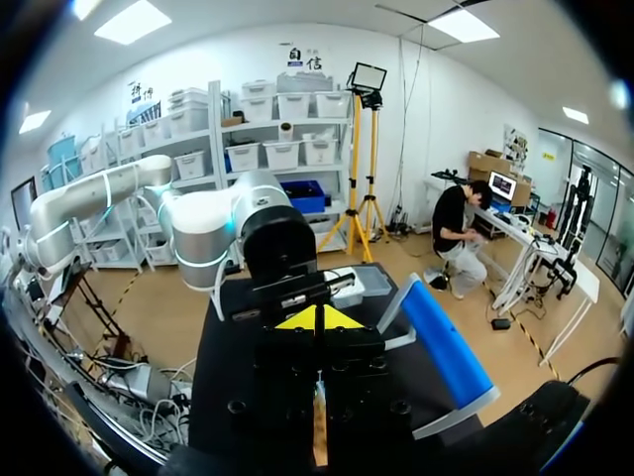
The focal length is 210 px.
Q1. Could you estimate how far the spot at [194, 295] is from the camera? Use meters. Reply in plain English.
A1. Seen from the camera, the spot at [194, 295] lies at a depth of 1.649 meters.

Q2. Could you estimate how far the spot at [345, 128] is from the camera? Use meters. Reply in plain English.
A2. In this image, the depth of the spot at [345, 128] is roughly 1.952 meters.

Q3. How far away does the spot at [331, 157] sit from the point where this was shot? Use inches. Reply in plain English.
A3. Looking through the camera, the spot at [331, 157] is about 68.3 inches away.

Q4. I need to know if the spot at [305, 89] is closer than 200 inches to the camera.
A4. Yes.

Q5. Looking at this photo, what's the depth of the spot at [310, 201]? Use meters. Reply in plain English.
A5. The estimated depth of the spot at [310, 201] from the camera is 1.831 meters.

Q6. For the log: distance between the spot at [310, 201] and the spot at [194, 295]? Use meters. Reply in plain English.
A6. The vector from the spot at [310, 201] to the spot at [194, 295] has a length of 1.409 meters.

